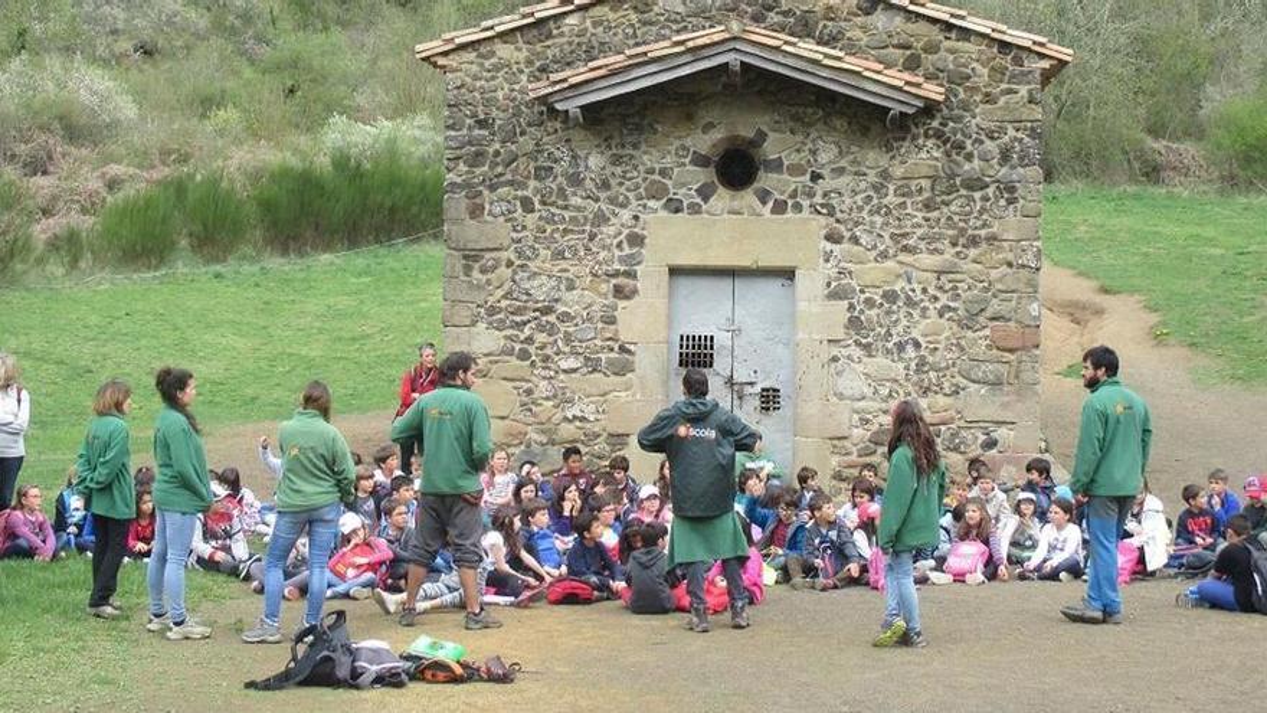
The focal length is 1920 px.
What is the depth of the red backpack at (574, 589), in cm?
1300.8
